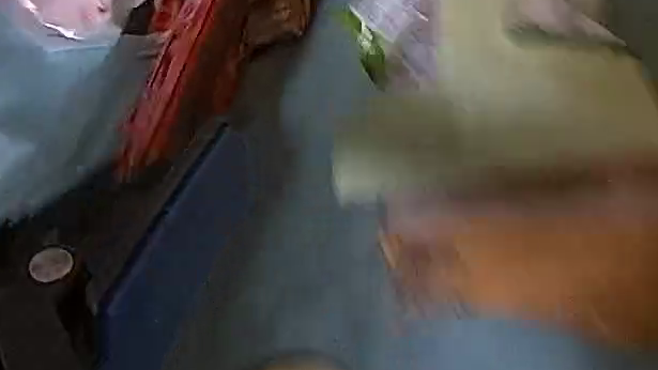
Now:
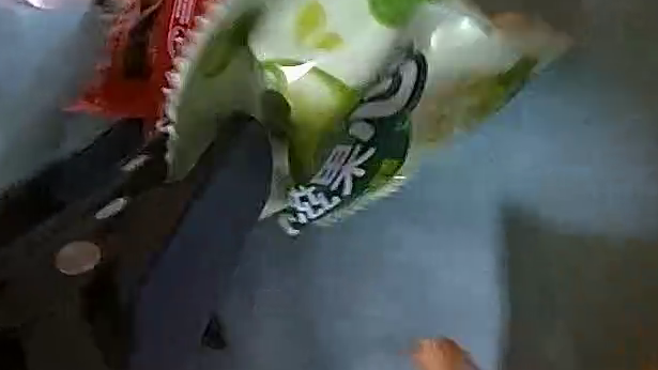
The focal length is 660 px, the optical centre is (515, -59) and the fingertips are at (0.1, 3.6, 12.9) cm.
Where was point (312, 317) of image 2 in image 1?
[309, 242]
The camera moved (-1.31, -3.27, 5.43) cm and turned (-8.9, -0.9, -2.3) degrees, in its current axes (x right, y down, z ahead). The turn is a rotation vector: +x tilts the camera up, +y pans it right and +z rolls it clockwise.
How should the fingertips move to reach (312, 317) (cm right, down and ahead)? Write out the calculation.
Match in image 1: (309, 242)
Lens distortion: too large to triangulate
Estimated depth ≈ 14.9 cm
Right of the camera ≈ -5.4 cm
Down from the camera ≈ 10.0 cm
Offset = (right, down, depth) - fingertips = (-5.4, 10.0, 14.9) - (0.1, 3.6, 12.9) = (-5.5, 6.4, 2.0) cm
Between the fingers? no
